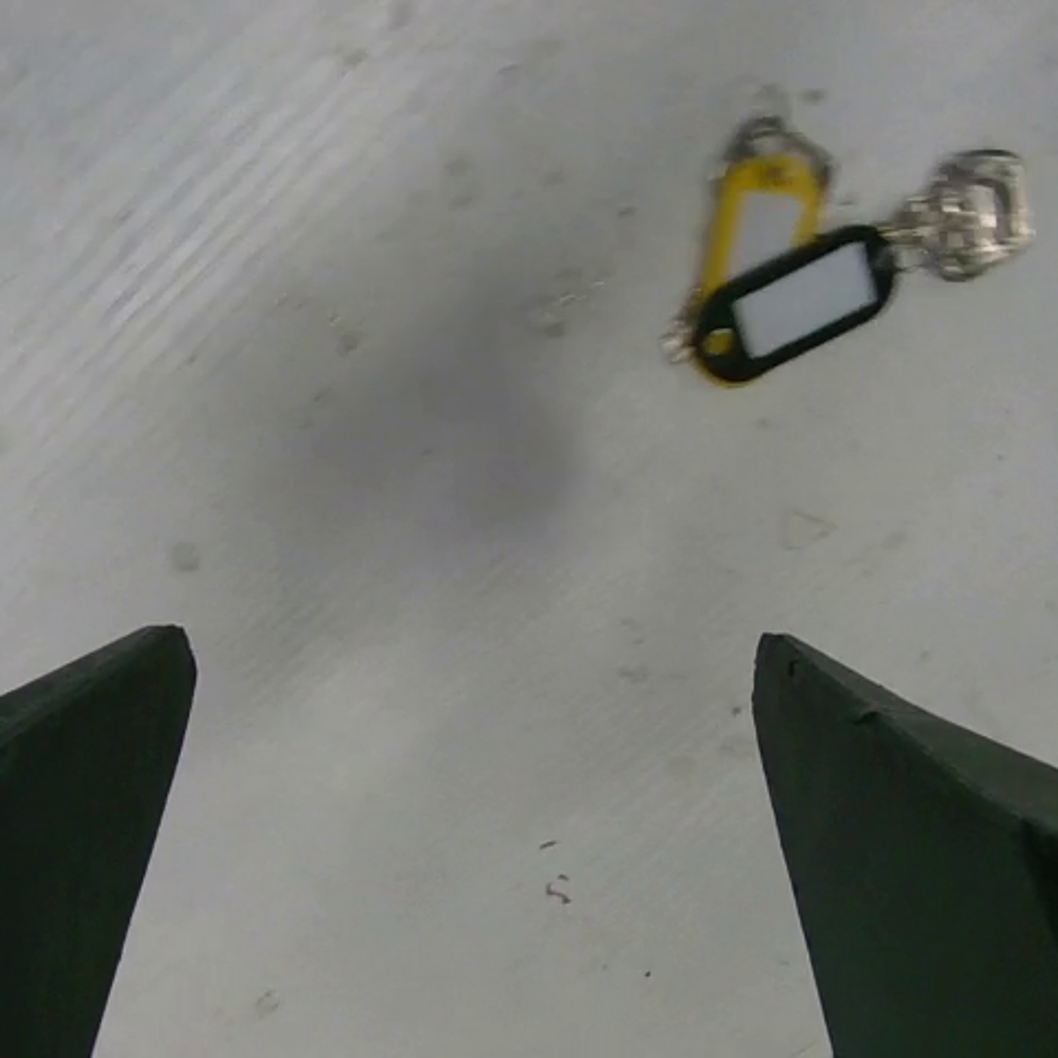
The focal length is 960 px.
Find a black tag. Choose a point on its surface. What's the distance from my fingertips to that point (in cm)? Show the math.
Where the fingertips would meet: at (468, 649), depth ≈ 14.9 cm
Black tag: at (821, 287), depth ≈ 20.7 cm
Ahead = object depth - fingertip depth = 20.7 - 14.9 = 5.8 cm
Right of the fingertips ≈ 7.5 cm
Down from the fingertips ≈ -7.2 cm
Total distance = √(ahead² + right² + down²) = √(5.8² + 7.5² + (-7.2)²) = 11.9 cm
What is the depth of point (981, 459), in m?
0.228
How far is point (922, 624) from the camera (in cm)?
24.0
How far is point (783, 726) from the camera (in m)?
0.133
